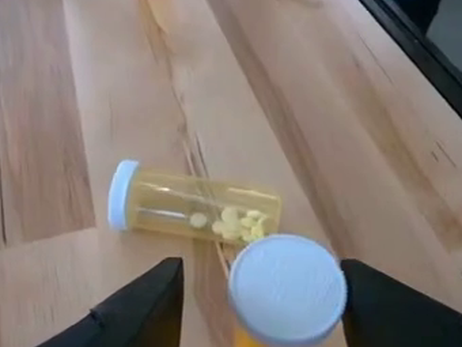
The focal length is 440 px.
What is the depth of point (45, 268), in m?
0.169
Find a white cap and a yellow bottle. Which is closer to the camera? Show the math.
White cap: at (287, 282), depth ≈ 9.8 cm
Yellow bottle: at (166, 202), depth ≈ 17.7 cm
Compare the depths: 9.8 < 17.7
Closer: white cap
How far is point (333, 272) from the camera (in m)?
0.098
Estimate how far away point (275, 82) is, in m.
0.234
